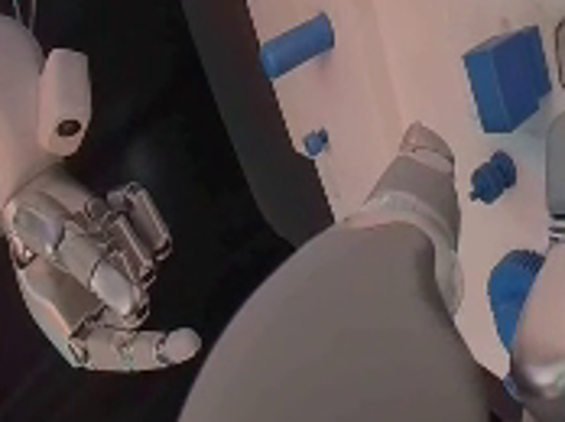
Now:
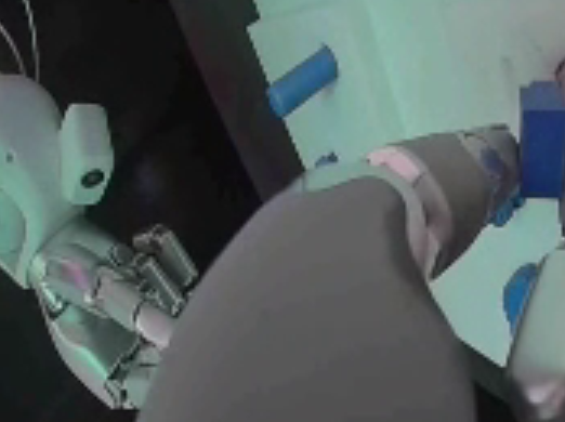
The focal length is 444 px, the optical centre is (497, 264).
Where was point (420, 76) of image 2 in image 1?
[416, 43]
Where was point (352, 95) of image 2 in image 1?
[347, 65]
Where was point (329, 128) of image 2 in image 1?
[321, 98]
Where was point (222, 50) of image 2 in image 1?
[219, 22]
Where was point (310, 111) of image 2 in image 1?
[301, 78]
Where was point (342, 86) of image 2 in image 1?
[337, 54]
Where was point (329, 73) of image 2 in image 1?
[325, 40]
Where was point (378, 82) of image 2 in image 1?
[373, 50]
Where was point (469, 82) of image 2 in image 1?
[465, 47]
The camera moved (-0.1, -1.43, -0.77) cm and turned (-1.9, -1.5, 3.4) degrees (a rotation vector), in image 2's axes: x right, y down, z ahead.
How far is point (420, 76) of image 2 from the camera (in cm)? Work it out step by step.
Match in image 1: (416, 43)
Lens distortion: too large to triangulate
Estimated depth ≈ 19.2 cm
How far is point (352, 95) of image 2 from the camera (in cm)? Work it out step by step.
Match in image 1: (347, 65)
Lens distortion: too large to triangulate
Estimated depth ≈ 22.2 cm
